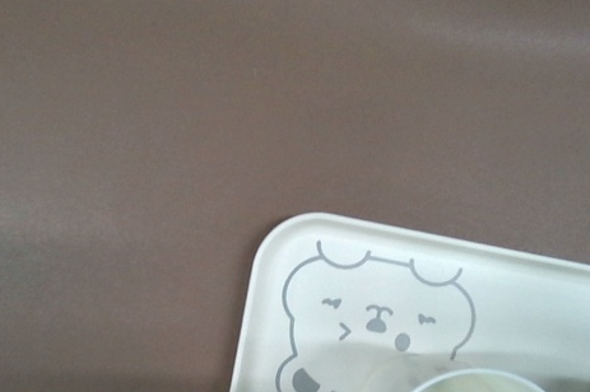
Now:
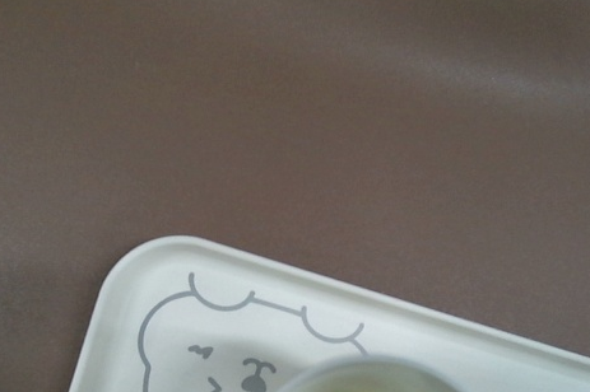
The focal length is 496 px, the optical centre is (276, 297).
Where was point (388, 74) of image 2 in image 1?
[469, 45]
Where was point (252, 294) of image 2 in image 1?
[369, 253]
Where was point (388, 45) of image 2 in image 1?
[467, 18]
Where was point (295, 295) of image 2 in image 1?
[403, 251]
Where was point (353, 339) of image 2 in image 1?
[454, 281]
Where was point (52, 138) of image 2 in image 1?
[195, 142]
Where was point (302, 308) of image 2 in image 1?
[410, 260]
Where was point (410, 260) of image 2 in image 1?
[499, 210]
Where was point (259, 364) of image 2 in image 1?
[379, 309]
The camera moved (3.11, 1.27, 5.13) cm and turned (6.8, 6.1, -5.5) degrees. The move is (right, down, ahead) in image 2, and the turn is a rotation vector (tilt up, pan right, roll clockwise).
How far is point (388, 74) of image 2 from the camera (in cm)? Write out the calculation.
Match in image 1: (469, 45)
Lens distortion: small
With the camera's turn undone = (469, 45) rotated by (-6.8, -6.1, 5.5) degrees = (421, 138)
Parallax in y = 138 - 74 = 64 px
Pixels from centre = 138 - 297 = -159 px
Depth = (focal length * move down - pixels from centre * move ahead) / parallax = (496 * 1.27 - (-159) * 5.13) / 64 = (629.92 - (-815.67)) / 64 = 1445.59 / 64 = 22.6 cm
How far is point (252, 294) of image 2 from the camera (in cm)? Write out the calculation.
Match in image 1: (369, 253)
Lens distortion: small
With the camera's turn undone = (369, 253) rotated by (-6.8, -6.1, 5.5) degrees = (316, 319)
Parallax in x = 316 - 252 = 64 px
Pixels from centre = 316 - 276 = 40 px
Depth = (focal length * move right - pixels from centre * move ahead) / parallax = (496 * 3.11 - 40 * 5.13) / 64 = (1542.56 - 205.2) / 64 = 1337.36 / 64 = 20.9 cm
